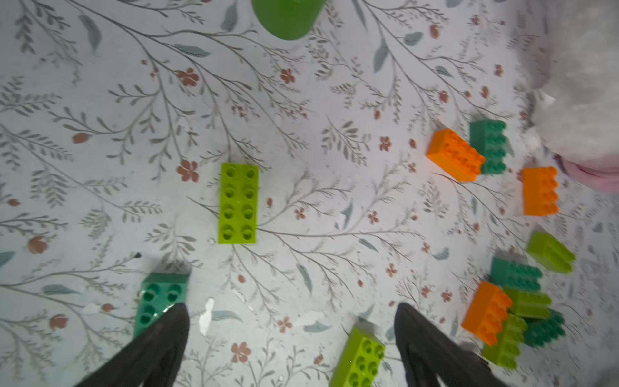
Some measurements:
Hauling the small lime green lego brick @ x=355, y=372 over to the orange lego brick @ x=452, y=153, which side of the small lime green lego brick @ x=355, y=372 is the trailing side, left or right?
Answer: left
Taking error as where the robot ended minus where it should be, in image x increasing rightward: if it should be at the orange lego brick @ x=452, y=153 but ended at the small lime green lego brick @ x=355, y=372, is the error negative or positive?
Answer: negative
